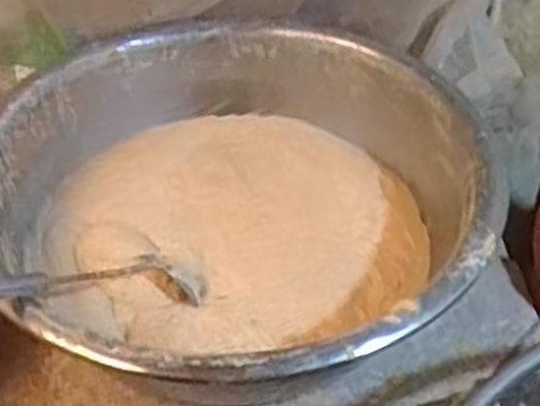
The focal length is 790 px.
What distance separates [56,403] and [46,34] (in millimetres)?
564

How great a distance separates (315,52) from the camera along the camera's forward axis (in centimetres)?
109.6

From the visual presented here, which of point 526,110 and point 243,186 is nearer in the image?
point 243,186

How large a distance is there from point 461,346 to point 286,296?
214 millimetres

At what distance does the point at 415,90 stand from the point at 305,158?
16.9cm

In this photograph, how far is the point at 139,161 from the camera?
43.75 inches

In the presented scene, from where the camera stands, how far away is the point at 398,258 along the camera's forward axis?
934 mm

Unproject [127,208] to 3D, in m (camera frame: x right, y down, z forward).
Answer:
(-0.189, 0.008, 1.029)

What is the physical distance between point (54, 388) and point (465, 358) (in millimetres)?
458

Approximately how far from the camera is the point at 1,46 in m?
1.234

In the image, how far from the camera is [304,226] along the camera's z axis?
38.86 inches

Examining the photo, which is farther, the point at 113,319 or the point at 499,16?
the point at 499,16

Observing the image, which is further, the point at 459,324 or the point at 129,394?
the point at 459,324

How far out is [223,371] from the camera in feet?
2.185

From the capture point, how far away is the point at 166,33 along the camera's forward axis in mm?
1101

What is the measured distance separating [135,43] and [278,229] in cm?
33.8

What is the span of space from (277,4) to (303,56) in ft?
0.285

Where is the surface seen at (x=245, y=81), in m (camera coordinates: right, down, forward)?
(-0.035, -0.176, 1.133)

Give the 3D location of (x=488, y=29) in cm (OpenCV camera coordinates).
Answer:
(29.7, -23.6, 109.0)

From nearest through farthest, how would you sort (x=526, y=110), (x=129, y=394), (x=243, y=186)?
(x=129, y=394) → (x=243, y=186) → (x=526, y=110)

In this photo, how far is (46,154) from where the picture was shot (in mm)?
1018

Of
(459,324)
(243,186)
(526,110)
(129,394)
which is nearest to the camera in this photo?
(129,394)

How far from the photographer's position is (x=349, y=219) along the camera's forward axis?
0.977 meters
